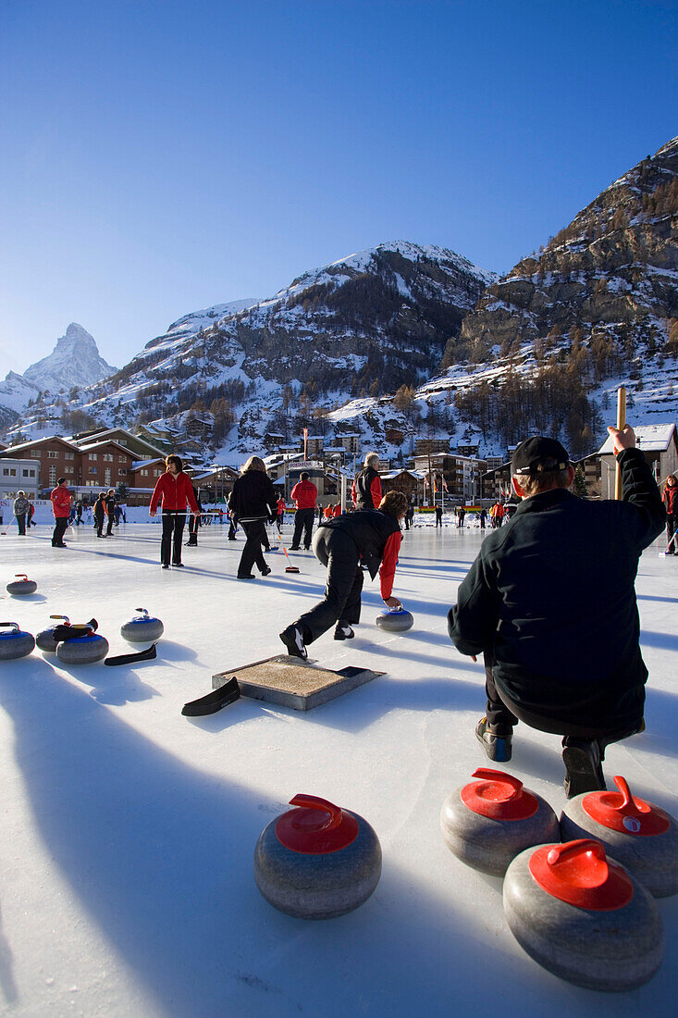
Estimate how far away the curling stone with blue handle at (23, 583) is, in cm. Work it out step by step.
Endpoints: (6, 586), (37, 586)
True size ≈ 31.3 cm
Apparent size = 37 - 6 = 31 px
Focal length ≈ 520 px
Distance = focal length * true size / apparent size = 520 * 31.3 / 31 = 525.0 cm
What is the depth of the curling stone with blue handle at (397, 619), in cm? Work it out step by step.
Endpoints: (375, 623), (413, 619)
True size ≈ 28.7 cm
Apparent size = sqrt((413 - 375)^2 + (623 - 619)^2) = 38 px
Distance = focal length * true size / apparent size = 520 * 28.7 / 38 = 392.7 cm
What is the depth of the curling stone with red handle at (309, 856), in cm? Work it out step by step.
Endpoints: (253, 856), (381, 856)
True size ≈ 28.4 cm
Apparent size = 381 - 253 = 128 px
Distance = focal length * true size / apparent size = 520 * 28.4 / 128 = 115.4 cm
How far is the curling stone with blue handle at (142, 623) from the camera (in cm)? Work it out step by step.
Endpoints: (120, 629), (163, 629)
True size ≈ 28.6 cm
Apparent size = 163 - 120 = 43 px
Distance = focal length * true size / apparent size = 520 * 28.6 / 43 = 345.9 cm
